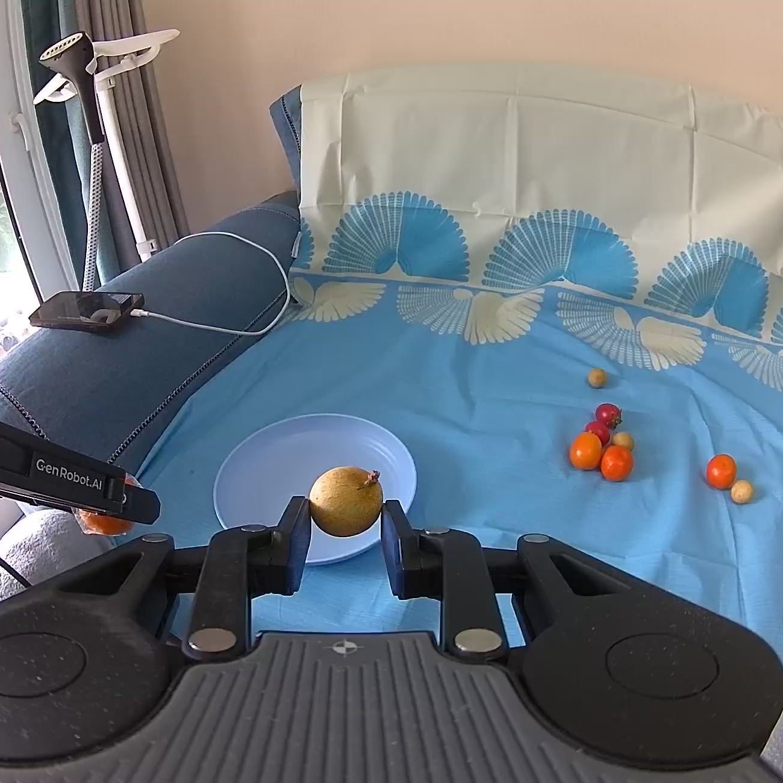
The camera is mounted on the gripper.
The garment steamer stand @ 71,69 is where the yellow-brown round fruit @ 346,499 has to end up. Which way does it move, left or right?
Left.
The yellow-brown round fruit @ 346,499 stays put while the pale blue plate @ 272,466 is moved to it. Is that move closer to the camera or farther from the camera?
Closer.
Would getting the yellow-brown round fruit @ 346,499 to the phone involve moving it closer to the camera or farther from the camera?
Farther.
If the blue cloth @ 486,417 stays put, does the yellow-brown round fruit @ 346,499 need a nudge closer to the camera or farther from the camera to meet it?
Farther.
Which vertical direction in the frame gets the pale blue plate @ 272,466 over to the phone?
Up.
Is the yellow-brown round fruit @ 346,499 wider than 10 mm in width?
Yep.
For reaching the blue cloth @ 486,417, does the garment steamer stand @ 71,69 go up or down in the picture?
Down.
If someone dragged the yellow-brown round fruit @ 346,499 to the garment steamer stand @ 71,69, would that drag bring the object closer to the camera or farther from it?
Farther.
